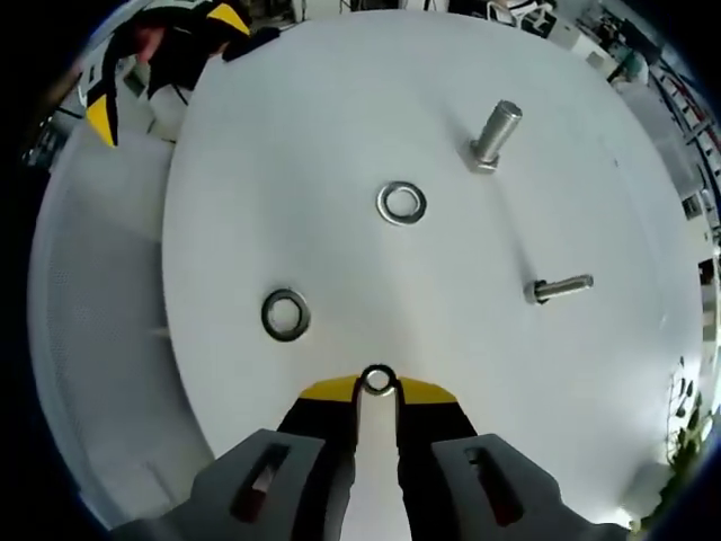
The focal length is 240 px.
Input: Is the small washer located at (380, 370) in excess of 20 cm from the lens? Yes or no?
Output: no
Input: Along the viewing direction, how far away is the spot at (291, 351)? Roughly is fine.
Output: approximately 14 cm
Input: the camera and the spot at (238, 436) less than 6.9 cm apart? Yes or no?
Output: no
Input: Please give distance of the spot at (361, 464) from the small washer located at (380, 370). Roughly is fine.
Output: approximately 8 cm
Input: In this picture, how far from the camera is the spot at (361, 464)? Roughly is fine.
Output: approximately 13 cm
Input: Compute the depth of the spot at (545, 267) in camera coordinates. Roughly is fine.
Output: approximately 15 cm
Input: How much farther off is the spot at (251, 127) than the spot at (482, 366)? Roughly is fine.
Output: approximately 4 cm
